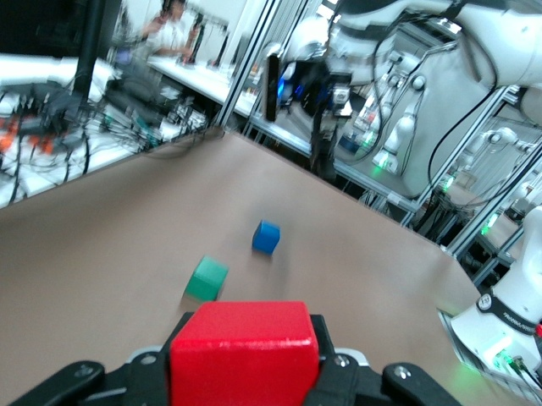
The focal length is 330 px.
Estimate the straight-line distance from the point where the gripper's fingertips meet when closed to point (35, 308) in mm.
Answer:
382

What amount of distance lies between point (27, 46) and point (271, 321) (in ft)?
3.221

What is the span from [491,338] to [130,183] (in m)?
0.918

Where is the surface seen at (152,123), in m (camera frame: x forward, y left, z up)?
(1.074, 0.397, 0.273)

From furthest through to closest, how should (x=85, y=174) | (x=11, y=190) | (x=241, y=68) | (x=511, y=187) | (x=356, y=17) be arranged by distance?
(x=511, y=187) → (x=241, y=68) → (x=85, y=174) → (x=11, y=190) → (x=356, y=17)

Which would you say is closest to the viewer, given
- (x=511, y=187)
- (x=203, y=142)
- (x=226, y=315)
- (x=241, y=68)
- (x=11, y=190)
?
(x=226, y=315)

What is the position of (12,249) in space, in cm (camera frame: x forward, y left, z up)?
(46.0, 37.0, -6.1)

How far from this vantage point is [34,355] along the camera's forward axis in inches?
14.29

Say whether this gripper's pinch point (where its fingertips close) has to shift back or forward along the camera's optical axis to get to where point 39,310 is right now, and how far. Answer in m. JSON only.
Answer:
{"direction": "forward", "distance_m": 0.243}

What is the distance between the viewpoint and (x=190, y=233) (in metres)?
0.700

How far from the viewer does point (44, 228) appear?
0.519m

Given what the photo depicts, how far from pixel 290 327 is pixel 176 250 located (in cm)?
54.7

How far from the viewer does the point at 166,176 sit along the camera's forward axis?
861 millimetres

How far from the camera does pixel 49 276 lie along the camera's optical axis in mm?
454

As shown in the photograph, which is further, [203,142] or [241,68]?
[241,68]

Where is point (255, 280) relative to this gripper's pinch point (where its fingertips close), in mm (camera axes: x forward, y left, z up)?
(504, 27, -87)

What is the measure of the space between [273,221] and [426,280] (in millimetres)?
577

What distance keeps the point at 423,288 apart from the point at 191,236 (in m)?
0.753

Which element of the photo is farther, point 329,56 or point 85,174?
point 85,174

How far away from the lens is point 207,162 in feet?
3.504

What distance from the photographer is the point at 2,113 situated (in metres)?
0.704

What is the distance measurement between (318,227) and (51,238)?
2.388 ft

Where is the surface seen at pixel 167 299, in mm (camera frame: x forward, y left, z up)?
(519, 169, -148)

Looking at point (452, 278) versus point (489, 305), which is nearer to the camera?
point (489, 305)

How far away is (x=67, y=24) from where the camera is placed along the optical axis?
861 millimetres

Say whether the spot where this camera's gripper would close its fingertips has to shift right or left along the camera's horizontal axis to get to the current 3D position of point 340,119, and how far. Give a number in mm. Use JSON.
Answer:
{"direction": "right", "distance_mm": 119}

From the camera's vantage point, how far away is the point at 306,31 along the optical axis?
0.585 m
